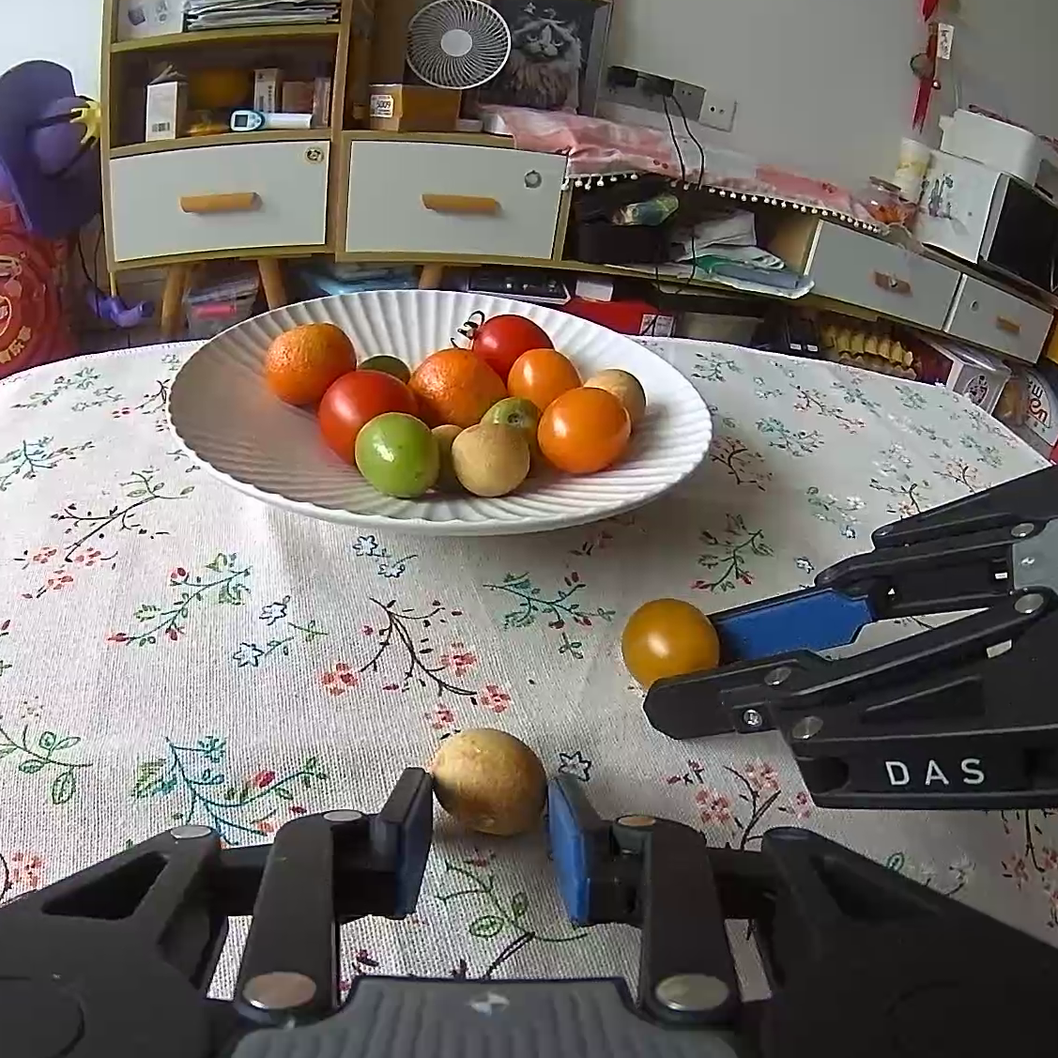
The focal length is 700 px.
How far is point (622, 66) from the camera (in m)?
1.059
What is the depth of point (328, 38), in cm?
78.8
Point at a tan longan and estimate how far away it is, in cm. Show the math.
Location: (490, 779)
Opposite edges: (488, 728), (488, 835)
Apparent size = 835 - 728 = 107 px
Actual size ≈ 2.4 cm
Distance = focal length · actual size / apparent size = 700 · 2.4 / 107 = 15.7 cm
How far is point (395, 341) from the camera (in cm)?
31.5
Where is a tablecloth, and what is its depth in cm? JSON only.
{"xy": [86, 642], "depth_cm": 19.3}
